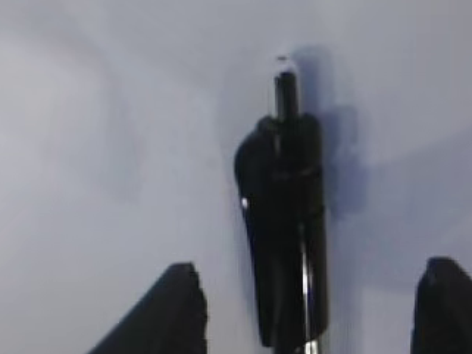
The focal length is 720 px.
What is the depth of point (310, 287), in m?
0.134
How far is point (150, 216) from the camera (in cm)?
14.2
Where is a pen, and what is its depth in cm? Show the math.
Position in the image: (280, 177)
Opposite edges: (257, 287), (327, 284)
Size in pixels = sqrt((327 - 257)^2 + (287 - 284)^2) = 70 px
Physical size: about 1.3 cm
Distance from the camera = focal length * physical size / size in pixels = 720 * 1.3 / 70 = 13.4 cm
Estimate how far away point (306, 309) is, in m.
0.136
